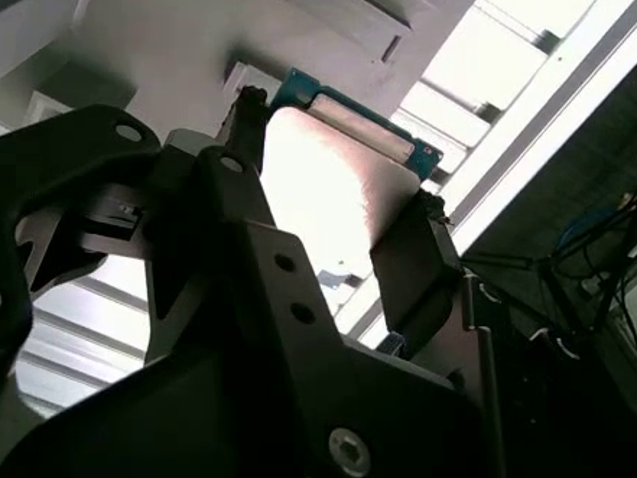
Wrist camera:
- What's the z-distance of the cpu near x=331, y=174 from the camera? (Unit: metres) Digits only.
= 0.148
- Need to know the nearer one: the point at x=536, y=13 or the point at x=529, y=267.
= point at x=536, y=13
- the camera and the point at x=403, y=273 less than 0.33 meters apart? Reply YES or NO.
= YES.
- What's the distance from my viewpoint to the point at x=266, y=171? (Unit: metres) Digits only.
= 0.141
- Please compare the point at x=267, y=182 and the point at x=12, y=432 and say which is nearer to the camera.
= point at x=12, y=432
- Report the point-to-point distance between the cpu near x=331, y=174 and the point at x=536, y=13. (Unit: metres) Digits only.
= 0.158
